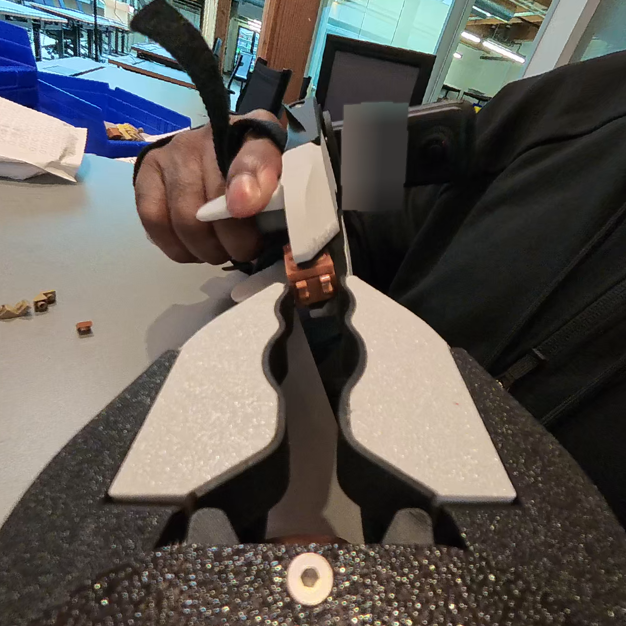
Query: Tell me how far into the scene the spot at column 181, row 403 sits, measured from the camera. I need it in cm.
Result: 7.9 centimeters
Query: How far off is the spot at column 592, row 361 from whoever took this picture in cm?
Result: 19.7 centimeters
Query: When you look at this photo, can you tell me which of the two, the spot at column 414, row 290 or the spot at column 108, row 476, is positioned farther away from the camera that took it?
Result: the spot at column 414, row 290
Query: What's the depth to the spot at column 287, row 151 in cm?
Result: 15.9 centimeters
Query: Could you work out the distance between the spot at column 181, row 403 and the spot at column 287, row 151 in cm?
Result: 11.8 centimeters
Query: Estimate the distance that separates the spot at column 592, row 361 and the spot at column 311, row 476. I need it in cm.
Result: 15.8 centimeters
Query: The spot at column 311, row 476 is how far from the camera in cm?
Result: 20.8 centimeters
